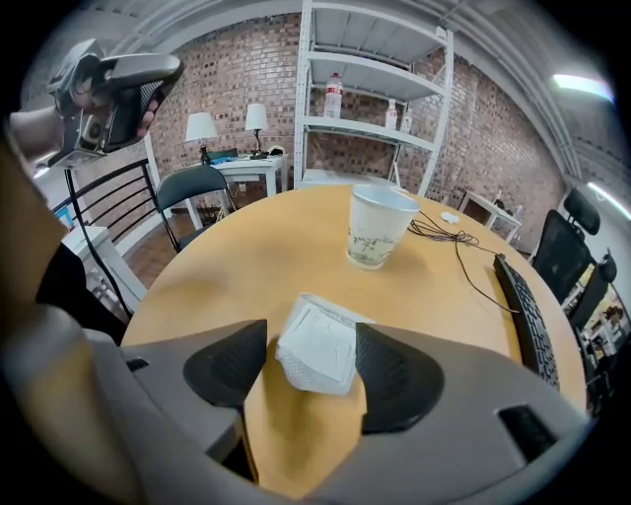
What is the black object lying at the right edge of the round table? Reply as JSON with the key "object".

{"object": "keyboard"}

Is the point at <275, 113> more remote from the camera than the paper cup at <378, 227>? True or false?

True

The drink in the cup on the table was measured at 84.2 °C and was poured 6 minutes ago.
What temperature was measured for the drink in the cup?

The drink in the cup was measured at 84.2 °C.

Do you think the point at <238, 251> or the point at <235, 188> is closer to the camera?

The point at <238, 251>

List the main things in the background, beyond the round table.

Shelving unit, bottles, two lamps, chairs, small tables, brick wall

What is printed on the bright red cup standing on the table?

The cup on the table is white, not red, and it has a faint dark pattern near its lower part.

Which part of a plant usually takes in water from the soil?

The roots

